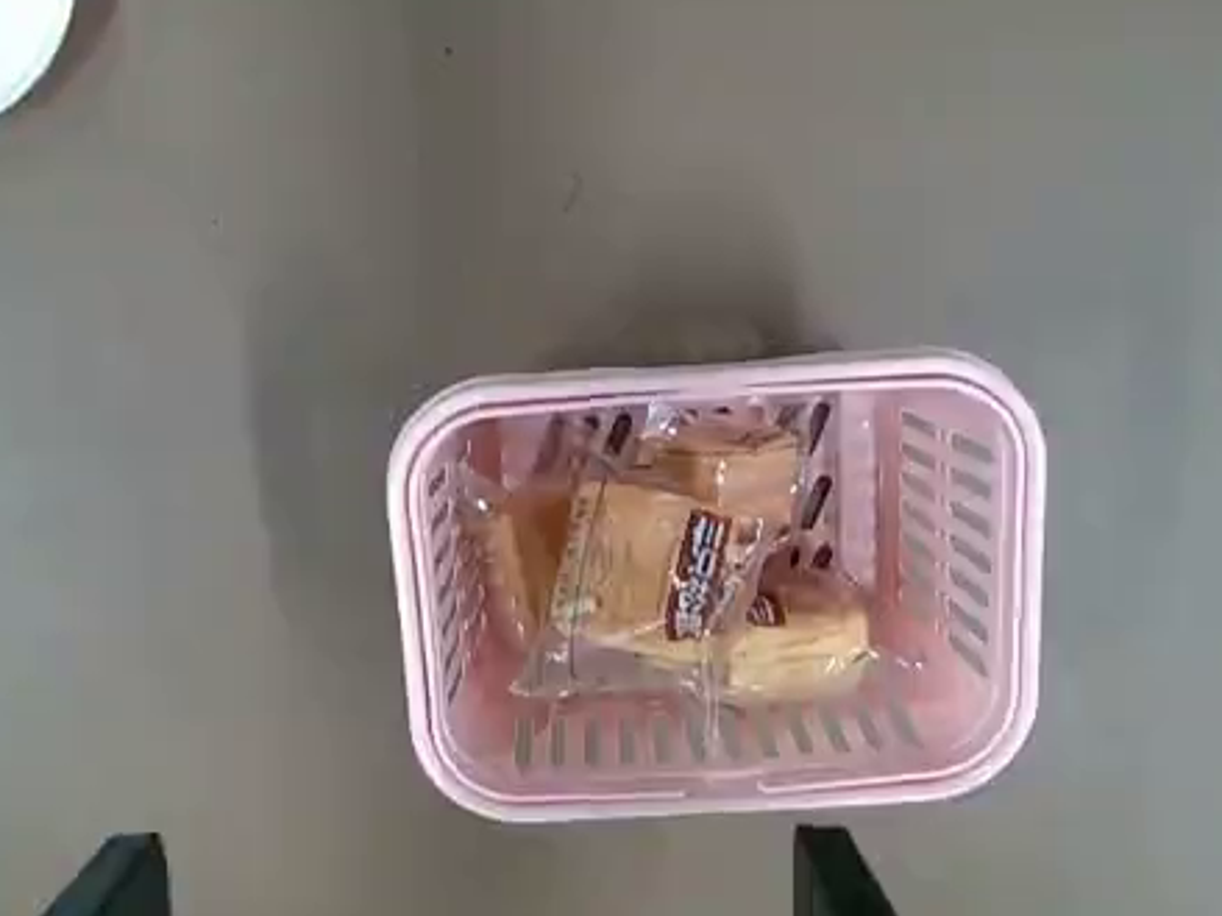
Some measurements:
Question: Is the pink basket at pixel (925, 446) more than 8 centimeters in width?
Answer: yes

Question: Horizontal centring check: should the pink basket at pixel (925, 446) move left or right, with the camera held still?
Answer: left

